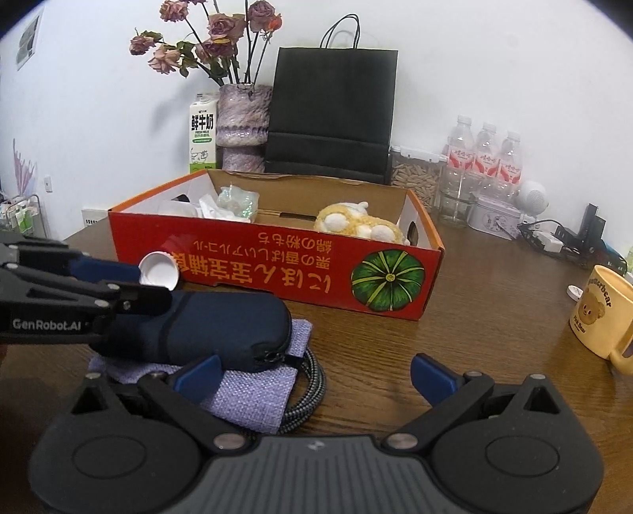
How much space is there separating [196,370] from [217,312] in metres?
0.066

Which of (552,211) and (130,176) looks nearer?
(552,211)

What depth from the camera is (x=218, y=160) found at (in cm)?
64.9

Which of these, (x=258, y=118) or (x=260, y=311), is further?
(x=258, y=118)

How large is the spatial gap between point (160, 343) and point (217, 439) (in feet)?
0.365

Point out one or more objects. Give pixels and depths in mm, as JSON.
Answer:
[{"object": "box", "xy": [277, 273], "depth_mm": 245}]

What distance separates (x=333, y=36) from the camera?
1.629ft

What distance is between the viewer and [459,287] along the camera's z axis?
0.309 m

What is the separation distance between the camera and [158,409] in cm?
6.8

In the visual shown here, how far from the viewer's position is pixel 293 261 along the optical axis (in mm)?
236

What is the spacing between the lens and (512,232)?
1.590ft

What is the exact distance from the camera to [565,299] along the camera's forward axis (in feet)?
1.013

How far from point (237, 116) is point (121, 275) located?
1.709ft

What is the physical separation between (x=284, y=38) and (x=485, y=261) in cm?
66.2

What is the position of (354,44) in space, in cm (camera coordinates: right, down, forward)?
(7.6, -49.8, 45.3)

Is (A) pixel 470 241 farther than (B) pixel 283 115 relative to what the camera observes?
No

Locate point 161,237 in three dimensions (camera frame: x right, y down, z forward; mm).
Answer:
(-145, -45, 245)

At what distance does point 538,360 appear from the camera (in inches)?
8.20
